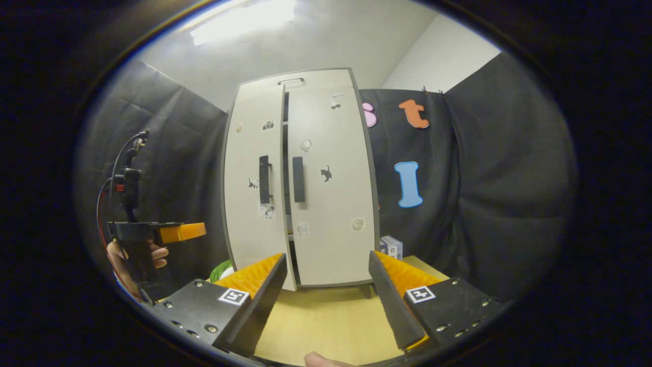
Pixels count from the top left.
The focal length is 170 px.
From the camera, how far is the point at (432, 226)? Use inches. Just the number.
36.6

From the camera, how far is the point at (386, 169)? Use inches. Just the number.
38.7

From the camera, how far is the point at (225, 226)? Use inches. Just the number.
19.9

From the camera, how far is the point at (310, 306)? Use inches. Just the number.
18.1

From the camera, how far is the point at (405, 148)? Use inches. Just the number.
38.1

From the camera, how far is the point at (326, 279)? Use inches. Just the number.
18.8

